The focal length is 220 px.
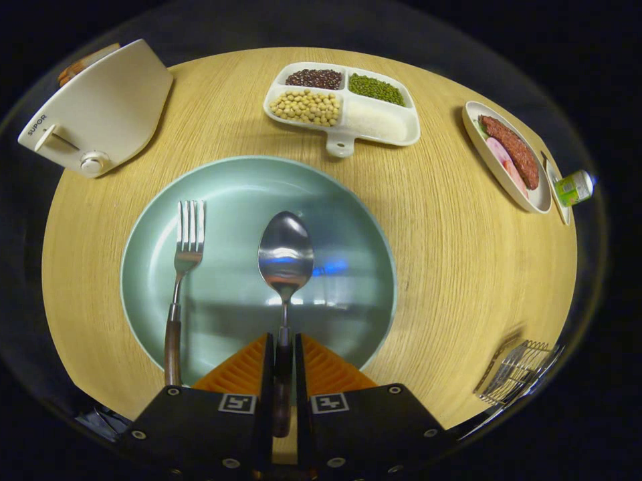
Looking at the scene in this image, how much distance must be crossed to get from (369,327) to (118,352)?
0.857 feet

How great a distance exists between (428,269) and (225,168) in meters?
0.184

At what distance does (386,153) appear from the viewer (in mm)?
185

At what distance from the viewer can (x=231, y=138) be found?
0.583 ft

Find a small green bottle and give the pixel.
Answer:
(574,187)

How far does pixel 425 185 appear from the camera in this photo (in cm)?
18.2

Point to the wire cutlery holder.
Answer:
(517, 373)

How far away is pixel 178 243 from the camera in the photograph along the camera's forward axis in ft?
0.475

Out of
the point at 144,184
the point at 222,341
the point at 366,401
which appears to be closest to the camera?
the point at 366,401

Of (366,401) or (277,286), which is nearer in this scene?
(366,401)

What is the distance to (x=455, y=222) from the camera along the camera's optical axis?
17.9 cm

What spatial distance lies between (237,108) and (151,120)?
101 millimetres

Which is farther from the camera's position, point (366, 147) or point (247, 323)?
point (366, 147)

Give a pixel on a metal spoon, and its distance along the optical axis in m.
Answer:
(285, 253), 0.147 m

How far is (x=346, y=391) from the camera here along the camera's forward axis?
6.5cm

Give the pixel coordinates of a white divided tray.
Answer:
(380,123)

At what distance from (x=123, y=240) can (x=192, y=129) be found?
155 mm

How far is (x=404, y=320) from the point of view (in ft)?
0.527

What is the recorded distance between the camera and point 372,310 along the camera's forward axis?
0.144 meters

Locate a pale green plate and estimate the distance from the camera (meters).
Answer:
(226, 193), 0.155 meters

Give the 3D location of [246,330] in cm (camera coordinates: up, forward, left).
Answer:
(-7.8, 14.5, 5.4)

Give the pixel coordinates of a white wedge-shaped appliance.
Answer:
(105,110)

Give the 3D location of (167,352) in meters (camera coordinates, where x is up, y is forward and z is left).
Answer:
(-0.090, 0.104, 0.102)
